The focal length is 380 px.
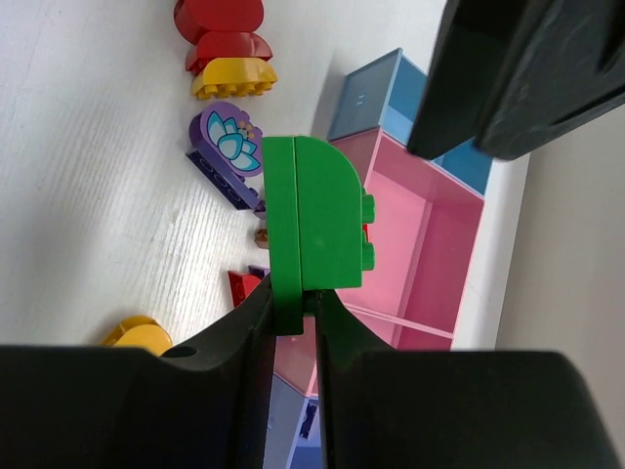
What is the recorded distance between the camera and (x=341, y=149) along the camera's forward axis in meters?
0.358

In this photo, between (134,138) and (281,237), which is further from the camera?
(134,138)

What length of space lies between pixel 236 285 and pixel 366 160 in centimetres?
15.1

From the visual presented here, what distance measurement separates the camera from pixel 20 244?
0.817 ft

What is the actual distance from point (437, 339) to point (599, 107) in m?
0.334

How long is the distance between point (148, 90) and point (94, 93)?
0.038 meters

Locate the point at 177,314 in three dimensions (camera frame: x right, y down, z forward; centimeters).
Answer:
(-10.9, 5.9, 30.7)

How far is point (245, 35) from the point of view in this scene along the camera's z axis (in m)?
0.295

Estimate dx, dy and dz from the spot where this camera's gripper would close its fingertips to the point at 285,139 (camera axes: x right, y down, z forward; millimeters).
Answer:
(-1, -45, -40)

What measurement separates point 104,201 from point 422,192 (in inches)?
12.70

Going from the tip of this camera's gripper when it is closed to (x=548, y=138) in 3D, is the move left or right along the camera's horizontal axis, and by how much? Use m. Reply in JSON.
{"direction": "right", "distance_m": 0.071}

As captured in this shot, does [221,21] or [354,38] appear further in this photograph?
[354,38]

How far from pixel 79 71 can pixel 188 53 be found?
80mm

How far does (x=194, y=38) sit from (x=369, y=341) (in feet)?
0.964

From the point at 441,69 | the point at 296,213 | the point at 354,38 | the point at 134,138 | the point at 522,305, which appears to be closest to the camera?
the point at 296,213

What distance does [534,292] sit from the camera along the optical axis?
548mm

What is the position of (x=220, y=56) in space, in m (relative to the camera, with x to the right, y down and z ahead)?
(-0.070, -0.138, 0.286)

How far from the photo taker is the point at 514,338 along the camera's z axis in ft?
1.825

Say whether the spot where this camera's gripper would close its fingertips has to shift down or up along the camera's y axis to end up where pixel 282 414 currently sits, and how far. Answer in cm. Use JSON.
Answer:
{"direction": "down", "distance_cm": 12.3}

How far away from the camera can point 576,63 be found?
0.099 metres

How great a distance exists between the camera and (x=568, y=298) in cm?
51.1

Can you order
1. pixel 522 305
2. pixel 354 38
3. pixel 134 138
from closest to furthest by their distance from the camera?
pixel 134 138, pixel 354 38, pixel 522 305

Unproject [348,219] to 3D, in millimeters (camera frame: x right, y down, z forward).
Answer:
(11, -6, 115)

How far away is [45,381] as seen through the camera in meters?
0.032

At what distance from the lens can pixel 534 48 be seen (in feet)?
0.317

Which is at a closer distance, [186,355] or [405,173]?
[186,355]

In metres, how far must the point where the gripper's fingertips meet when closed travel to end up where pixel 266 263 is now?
0.203
